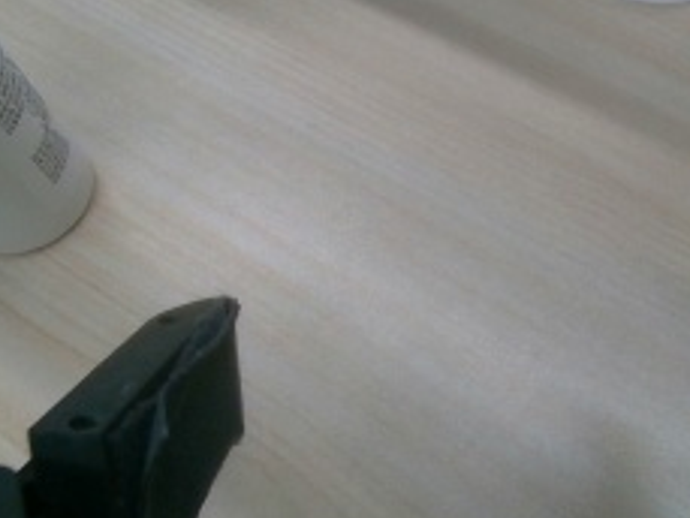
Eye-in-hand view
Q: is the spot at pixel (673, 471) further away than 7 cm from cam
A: Yes
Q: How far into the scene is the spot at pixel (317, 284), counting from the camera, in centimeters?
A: 13.9 cm
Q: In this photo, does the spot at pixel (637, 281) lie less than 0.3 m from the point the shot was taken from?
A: Yes
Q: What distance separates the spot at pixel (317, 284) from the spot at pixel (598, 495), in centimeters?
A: 6.9 cm
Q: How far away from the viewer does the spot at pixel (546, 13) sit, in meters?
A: 0.163 m
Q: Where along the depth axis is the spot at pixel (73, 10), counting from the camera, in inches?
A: 7.0 in
